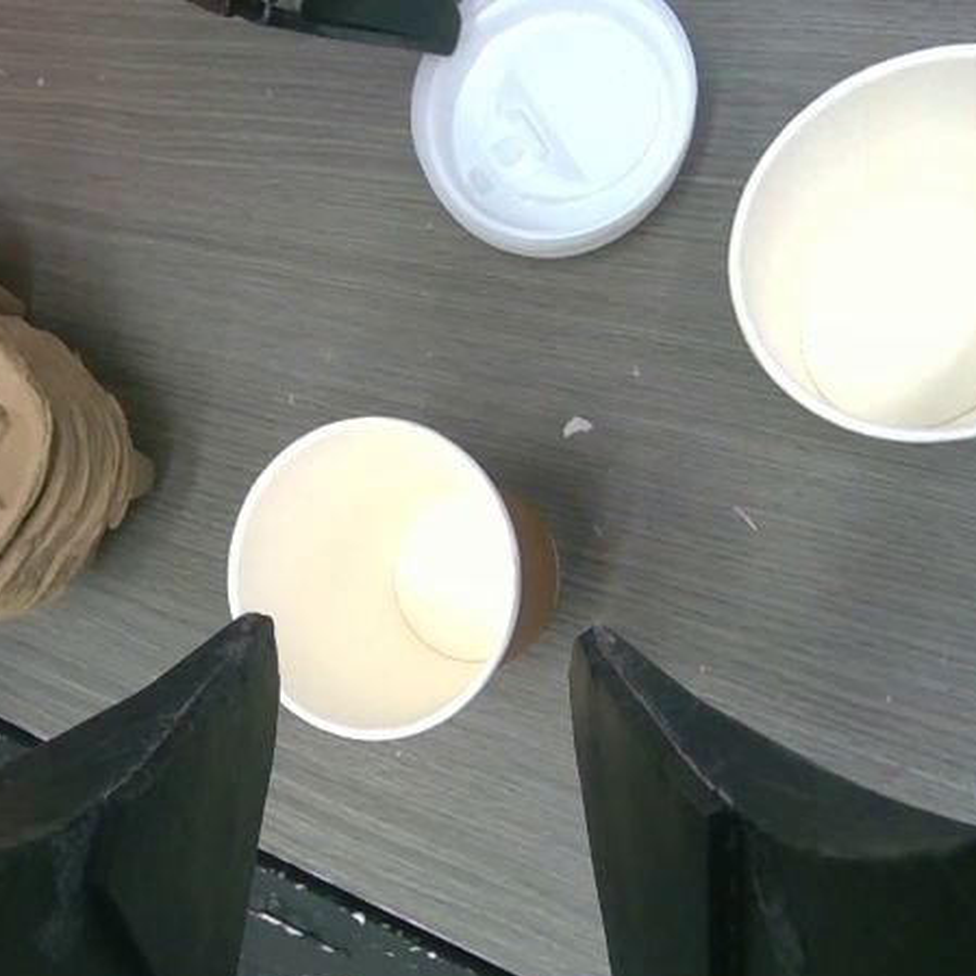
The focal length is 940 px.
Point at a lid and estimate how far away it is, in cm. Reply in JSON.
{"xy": [557, 98], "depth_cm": 31.4}
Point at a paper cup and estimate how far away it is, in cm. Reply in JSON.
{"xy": [392, 559], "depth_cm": 34.6}
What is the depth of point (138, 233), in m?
0.408
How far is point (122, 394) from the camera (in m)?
0.408
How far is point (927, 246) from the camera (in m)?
0.283
